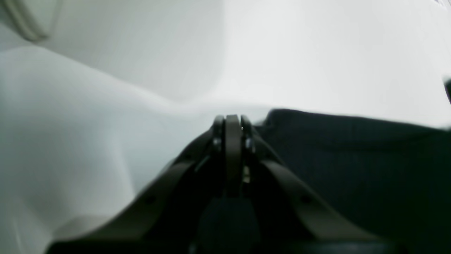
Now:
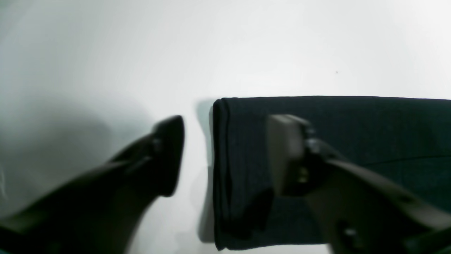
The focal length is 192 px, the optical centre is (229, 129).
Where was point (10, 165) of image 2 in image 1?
out of view
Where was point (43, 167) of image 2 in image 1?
out of view
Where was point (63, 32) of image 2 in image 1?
out of view
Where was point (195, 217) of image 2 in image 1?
out of view
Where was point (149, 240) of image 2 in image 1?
out of view
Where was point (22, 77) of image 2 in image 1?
out of view
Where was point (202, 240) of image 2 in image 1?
out of view
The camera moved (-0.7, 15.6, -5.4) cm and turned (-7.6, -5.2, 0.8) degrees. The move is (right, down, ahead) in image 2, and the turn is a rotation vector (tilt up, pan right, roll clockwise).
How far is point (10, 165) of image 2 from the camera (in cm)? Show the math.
In image 1: out of view, so can't triangulate
Depth ≈ 20.5 cm
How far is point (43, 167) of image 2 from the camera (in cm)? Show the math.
In image 1: out of view, so can't triangulate
Depth ≈ 20.7 cm
